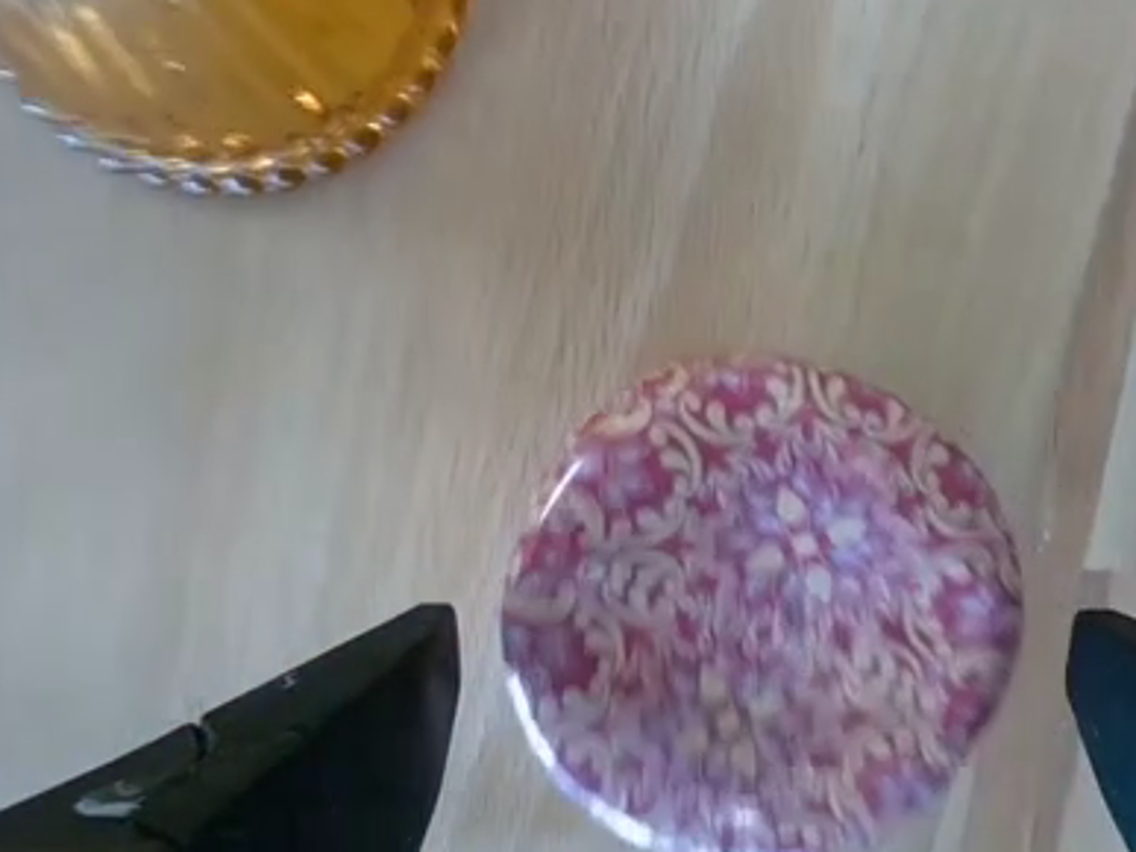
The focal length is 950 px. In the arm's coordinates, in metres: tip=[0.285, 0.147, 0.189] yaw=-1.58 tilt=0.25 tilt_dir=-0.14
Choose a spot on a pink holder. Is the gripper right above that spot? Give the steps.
Pink holder: pixel (764, 606)
Where the gripper would land: (772, 669)
Offset right in the picture ≈ -0.001 m
Offset up in the picture ≈ 0.008 m
Picture right, in the arm's axes = (cos(yaw), sin(yaw)) = (cos(-1.58), sin(-1.58)) = (-0.009, -1.000)
Picture up, in the arm's axes = (-sin(yaw), cos(yaw)) = (1.000, -0.009)
Move = offset right · picture right + offset up · picture up = -0.001 · (-0.009, -1.000) + 0.008 · (1.000, -0.009) = (0.008, 0.001) m
Goal = tip + move = (0.285, 0.147) + (0.008, 0.001) = (0.293, 0.148) m
Length of the move = √(0.008² + 0.001²) = 0.008 m
Lined up (within 0.02 m)? 0.008 < 0.02, so yes
